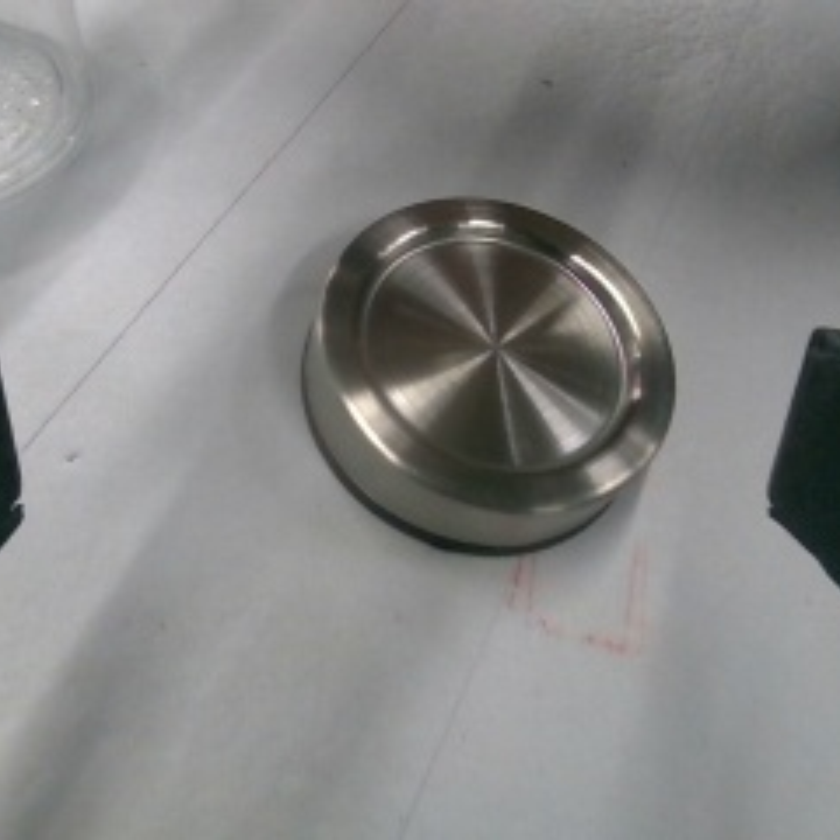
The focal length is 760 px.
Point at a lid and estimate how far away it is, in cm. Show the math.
Pixel: (488, 369)
Opposite edges: (350, 244), (610, 503)
Size in the image = √((610 - 350)² + (503 - 244)²) = 367 px
Real size ≈ 7.0 cm
Depth = focal length · real size / size in the image = 760 · 7.0 / 367 = 14.5 cm
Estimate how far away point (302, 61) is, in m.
0.201
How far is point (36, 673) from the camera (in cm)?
12.5
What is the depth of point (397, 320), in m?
0.146
